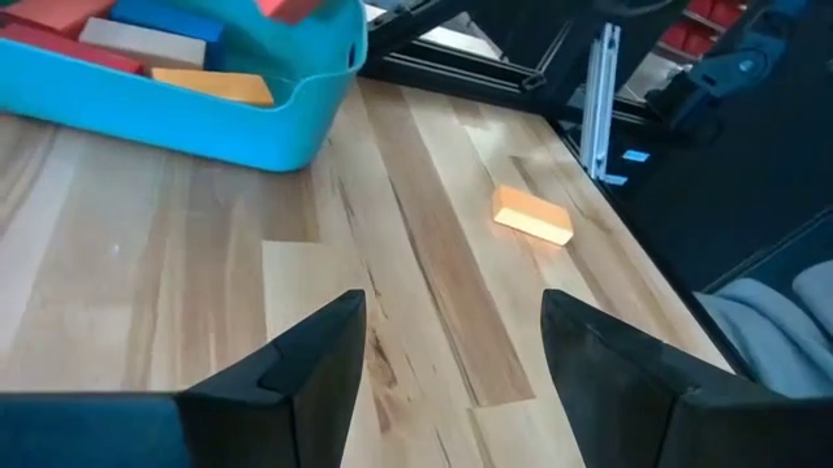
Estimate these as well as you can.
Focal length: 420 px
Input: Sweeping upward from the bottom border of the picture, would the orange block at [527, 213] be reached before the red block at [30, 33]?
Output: yes
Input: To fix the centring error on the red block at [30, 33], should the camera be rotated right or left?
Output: left
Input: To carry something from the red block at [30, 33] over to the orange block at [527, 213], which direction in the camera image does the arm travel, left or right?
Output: right
